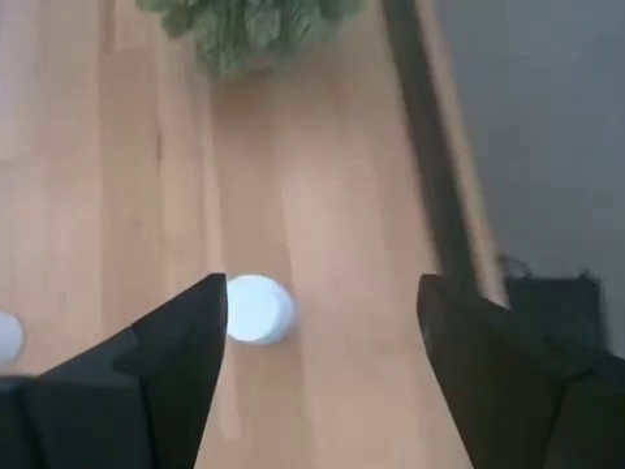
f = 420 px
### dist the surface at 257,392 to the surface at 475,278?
roughly 6.7 inches

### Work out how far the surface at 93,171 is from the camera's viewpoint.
I'd say 13.0 inches.

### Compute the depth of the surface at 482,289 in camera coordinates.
Close to 11.4 inches.

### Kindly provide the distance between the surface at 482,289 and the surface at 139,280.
The distance is about 9.7 inches.

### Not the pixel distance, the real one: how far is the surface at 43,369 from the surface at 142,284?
About 3.8 inches.

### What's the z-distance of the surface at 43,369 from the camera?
Looks like 11.7 inches.

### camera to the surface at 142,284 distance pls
Close to 12.2 inches.

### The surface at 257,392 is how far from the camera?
It's 11.4 inches away.

